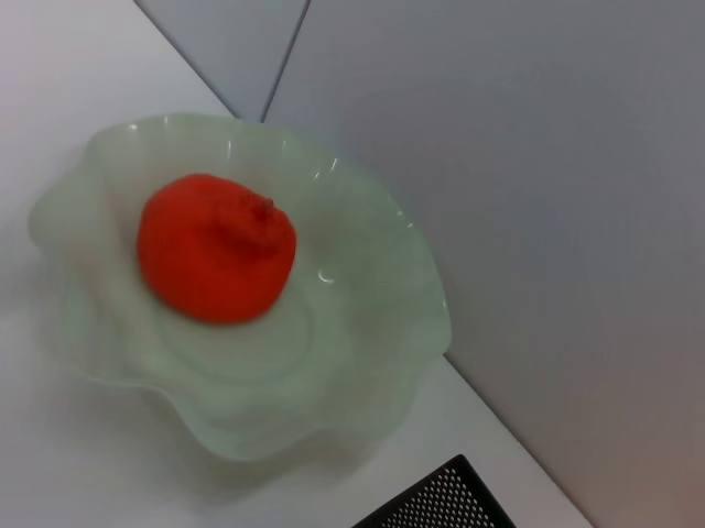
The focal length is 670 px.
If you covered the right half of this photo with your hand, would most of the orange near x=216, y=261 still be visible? yes
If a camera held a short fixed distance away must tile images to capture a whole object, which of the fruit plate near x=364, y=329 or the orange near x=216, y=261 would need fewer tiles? the orange
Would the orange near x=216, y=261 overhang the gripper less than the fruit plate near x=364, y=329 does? yes
